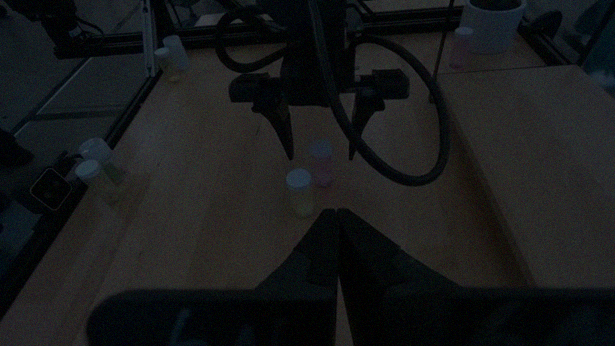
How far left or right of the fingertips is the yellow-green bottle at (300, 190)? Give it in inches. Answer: For the yellow-green bottle at (300, 190): 0.6 inches to the left.
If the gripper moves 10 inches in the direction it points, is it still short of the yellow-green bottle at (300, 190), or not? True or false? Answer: False.
